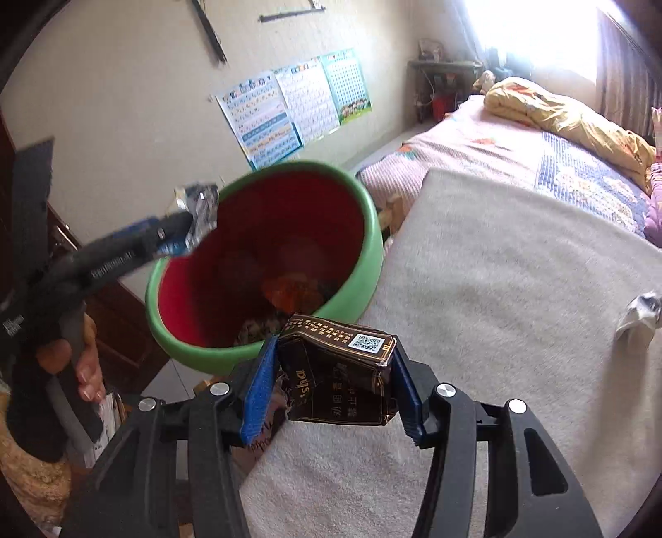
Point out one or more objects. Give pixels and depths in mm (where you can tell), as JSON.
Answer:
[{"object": "beige mat", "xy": [496, 289], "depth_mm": 174}, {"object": "crumpled white wrapper", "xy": [639, 314]}, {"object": "crushed dark brown cigarette box", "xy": [343, 380], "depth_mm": 96}]

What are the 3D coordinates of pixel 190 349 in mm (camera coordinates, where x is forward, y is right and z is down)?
(151, -96, 49)

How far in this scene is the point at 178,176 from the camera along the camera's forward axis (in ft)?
3.37

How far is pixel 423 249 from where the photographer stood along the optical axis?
21.8 cm

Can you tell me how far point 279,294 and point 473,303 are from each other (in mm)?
242

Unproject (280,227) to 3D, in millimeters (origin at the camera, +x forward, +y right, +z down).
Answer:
(328, -67, -68)

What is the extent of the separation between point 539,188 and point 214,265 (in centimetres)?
102.7

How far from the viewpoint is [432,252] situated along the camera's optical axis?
21.3 cm

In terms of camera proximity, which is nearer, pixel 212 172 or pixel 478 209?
pixel 478 209

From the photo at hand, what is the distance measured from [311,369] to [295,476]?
0.342ft

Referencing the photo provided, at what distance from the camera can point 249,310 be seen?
1.139 feet

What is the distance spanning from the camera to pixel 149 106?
0.73 metres

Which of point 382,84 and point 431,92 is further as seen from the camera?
point 431,92

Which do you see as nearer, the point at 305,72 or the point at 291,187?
the point at 291,187

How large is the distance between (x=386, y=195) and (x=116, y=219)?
3.986 feet

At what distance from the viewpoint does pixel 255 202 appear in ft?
0.99

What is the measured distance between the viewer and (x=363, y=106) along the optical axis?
65.04 inches

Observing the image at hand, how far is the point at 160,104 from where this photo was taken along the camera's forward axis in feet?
2.53
